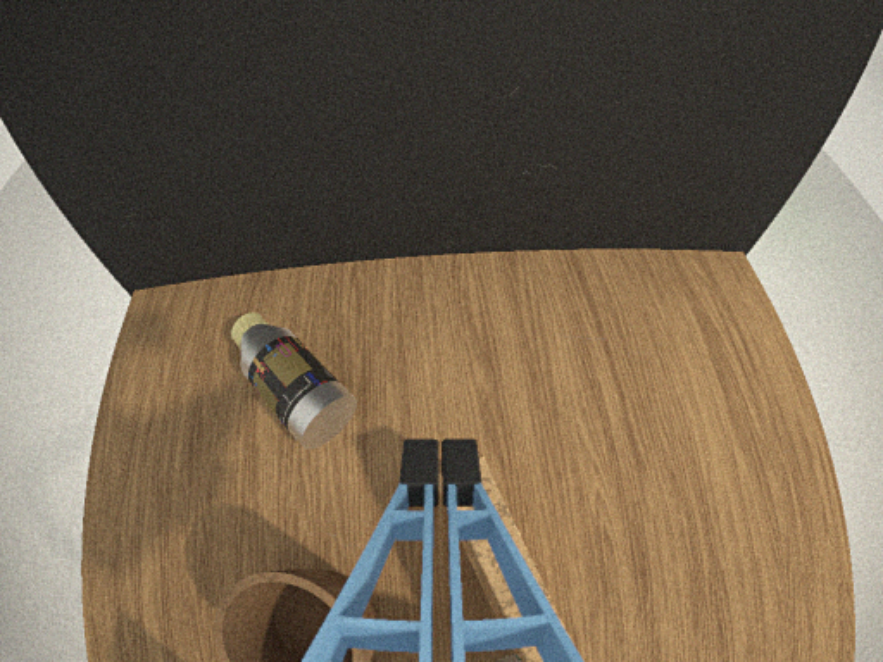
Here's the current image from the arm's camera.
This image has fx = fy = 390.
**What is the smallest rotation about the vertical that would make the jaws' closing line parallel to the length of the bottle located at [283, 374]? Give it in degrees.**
43

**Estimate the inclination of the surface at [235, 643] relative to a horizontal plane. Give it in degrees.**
90

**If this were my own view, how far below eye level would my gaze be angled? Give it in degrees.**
59

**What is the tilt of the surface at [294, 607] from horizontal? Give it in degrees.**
0

